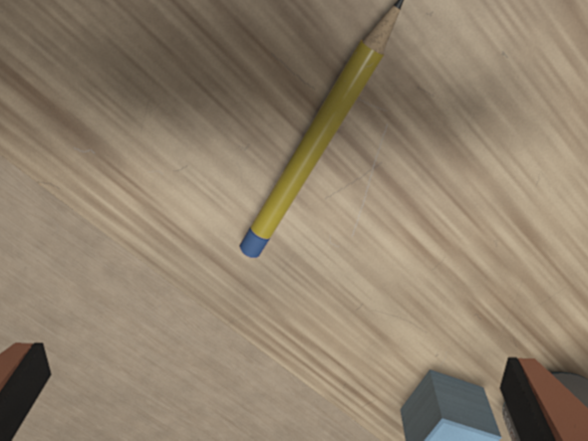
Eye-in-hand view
### Lateral shift needed to align the end effector with the pen at pixel (320, 132)?
right: 1.1 centimetres

### Gripper-frame vertical error to the block at pixel (448, 411)?
A: down: 11.9 centimetres
B: up: 11.9 centimetres
A

### In order to align with the block at pixel (448, 411), should the arm translate left or right?
A: right
B: left
A

### Along the gripper's pointing direction, would the pen at pixel (320, 132) lie beyond a 5.7 centimetres advance?
A: No
B: Yes
B

